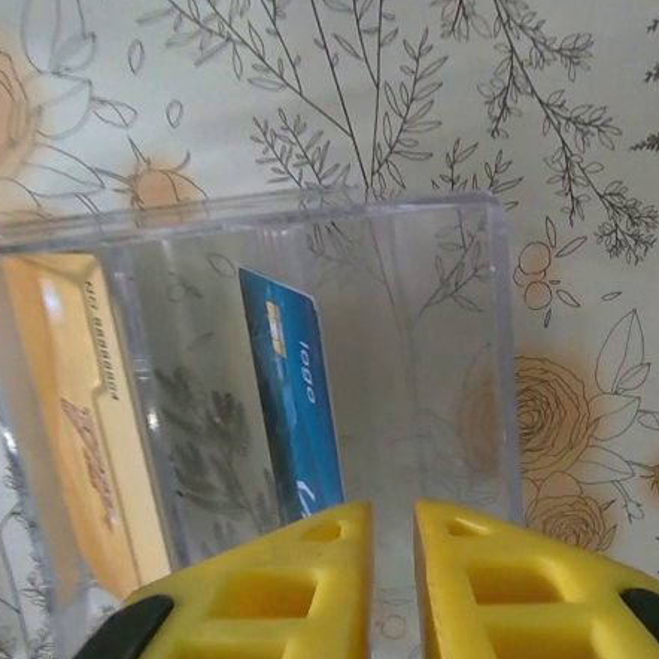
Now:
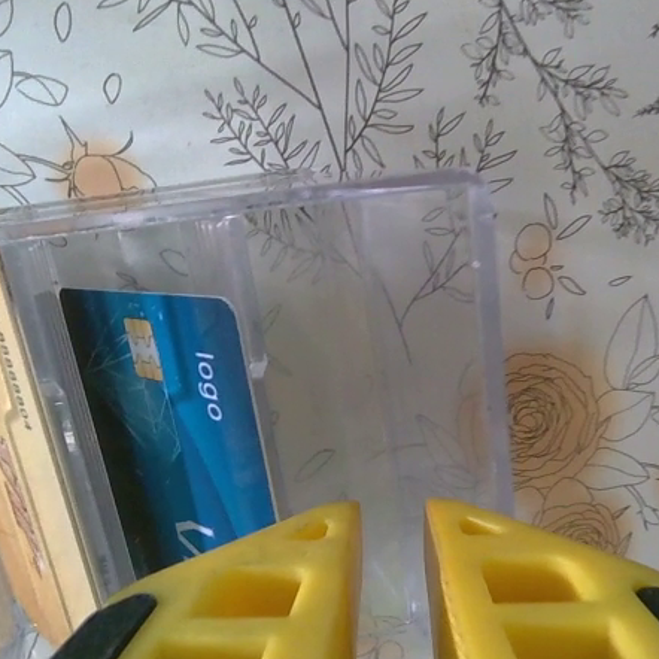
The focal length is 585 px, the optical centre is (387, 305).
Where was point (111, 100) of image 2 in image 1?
[172, 124]
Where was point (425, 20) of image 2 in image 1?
[446, 62]
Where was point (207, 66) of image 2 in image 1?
[256, 97]
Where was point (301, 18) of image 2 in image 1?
[339, 59]
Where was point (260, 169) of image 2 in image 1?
[296, 186]
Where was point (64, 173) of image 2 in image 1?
[128, 185]
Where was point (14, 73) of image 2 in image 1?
[91, 99]
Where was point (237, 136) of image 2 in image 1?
[279, 157]
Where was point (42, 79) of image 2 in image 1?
[115, 104]
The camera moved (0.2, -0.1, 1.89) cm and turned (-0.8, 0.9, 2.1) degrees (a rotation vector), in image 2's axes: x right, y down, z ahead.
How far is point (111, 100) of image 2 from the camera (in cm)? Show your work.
In image 1: (172, 124)
Lens distortion: small
Without the rotation = (172, 124) rotated by (0.8, -0.9, -2.1) degrees = (154, 122)
Shift in x = 154 - 111 = 43 px
Pixels from centre = 154 - 387 = -233 px
Depth = (focal length * move right - pixels from centre * move ahead) / shift = (585 * 0.2 - (-233) * 1.89) / 43 = (117 - (-440.37)) / 43 = 557.37 / 43 = 13.0 cm
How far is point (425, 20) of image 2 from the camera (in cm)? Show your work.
In image 1: (446, 62)
Lens distortion: small
Without the rotation = (446, 62) rotated by (0.8, -0.9, -2.1) degrees = (428, 51)
Shift in y = 51 - 20 = 31 px
Pixels from centre = 51 - 305 = -254 px
Depth = (focal length * move down - pixels from centre * move ahead) / shift = (585 * (-0.1) - (-254) * 1.89) / 31 = (-58.5 - (-480.06)) / 31 = 421.56 / 31 = 13.6 cm
